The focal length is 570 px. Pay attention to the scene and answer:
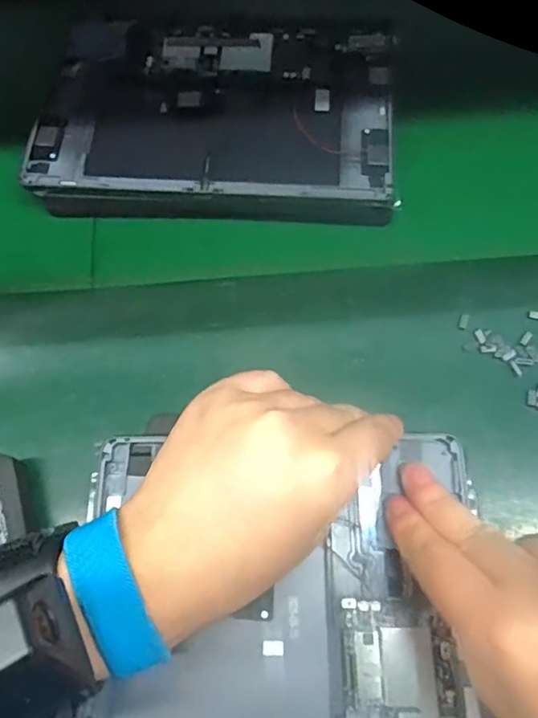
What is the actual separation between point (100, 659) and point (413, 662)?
0.126 metres

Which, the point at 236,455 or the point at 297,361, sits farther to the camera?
the point at 297,361

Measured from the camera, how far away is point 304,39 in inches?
17.15

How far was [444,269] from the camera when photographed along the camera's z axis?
0.372 m

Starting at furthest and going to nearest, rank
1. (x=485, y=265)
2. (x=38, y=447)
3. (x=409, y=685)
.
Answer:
(x=485, y=265) > (x=38, y=447) > (x=409, y=685)

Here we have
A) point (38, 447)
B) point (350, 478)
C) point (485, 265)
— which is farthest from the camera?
point (485, 265)

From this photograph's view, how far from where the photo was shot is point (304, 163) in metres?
0.391

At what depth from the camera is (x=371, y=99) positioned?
0.415 m

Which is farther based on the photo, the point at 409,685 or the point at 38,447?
the point at 38,447

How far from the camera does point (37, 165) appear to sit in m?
0.395

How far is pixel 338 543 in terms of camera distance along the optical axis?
25.0cm

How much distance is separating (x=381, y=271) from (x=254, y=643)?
237 millimetres

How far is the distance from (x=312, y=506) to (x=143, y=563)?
0.203ft

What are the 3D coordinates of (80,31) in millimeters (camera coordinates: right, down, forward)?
(-146, -254, 439)

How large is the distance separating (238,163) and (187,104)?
0.070 metres

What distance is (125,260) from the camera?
39.9 cm

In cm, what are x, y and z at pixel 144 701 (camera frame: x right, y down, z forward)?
(-5.1, 14.1, 23.3)

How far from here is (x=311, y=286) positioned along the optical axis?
370 mm

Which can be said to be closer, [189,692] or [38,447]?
[189,692]

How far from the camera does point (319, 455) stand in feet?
0.627

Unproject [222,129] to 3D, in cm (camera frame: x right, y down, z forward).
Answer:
(-3.4, -16.5, 40.6)

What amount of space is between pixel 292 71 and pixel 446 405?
27.3 centimetres

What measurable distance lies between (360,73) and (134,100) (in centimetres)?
17.0
